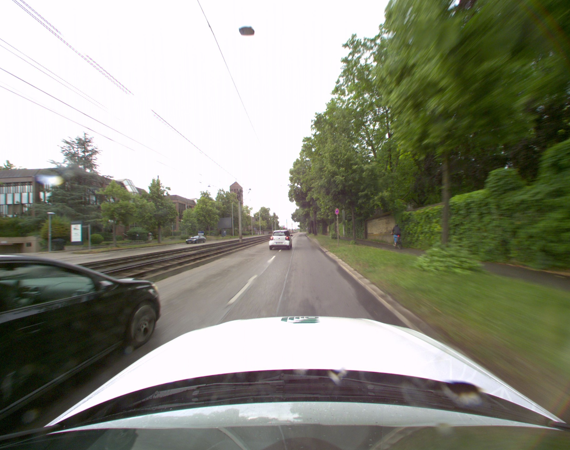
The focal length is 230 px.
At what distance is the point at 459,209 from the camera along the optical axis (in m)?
10.2

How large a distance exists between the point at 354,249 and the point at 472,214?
5.61 m

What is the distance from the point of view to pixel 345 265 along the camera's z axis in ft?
29.1

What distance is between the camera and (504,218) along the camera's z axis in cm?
742

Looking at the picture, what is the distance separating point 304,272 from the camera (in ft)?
27.0

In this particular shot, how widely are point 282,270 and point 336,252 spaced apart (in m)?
5.51

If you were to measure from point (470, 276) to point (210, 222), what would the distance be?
5405 centimetres

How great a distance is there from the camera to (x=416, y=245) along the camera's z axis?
13.8 m

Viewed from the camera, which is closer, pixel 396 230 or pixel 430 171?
pixel 396 230

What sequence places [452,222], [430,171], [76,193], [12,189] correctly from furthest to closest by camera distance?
[12,189], [76,193], [430,171], [452,222]

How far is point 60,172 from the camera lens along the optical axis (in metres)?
33.2

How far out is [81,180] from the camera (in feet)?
122

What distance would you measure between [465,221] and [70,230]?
4026 centimetres

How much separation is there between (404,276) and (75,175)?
143 ft

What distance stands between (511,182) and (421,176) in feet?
33.0

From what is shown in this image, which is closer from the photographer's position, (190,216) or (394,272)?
(394,272)

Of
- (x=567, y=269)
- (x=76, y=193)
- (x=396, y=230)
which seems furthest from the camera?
(x=76, y=193)

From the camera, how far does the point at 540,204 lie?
6379 mm

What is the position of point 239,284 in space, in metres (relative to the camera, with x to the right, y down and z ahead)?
(-1.30, 1.72, 6.71)

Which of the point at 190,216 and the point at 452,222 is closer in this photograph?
the point at 452,222

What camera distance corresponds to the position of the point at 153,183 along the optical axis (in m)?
37.0

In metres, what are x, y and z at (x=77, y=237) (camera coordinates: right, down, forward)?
(-25.14, 1.50, 29.46)

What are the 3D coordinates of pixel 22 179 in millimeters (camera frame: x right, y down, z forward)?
(-39311, -6737, 36912)
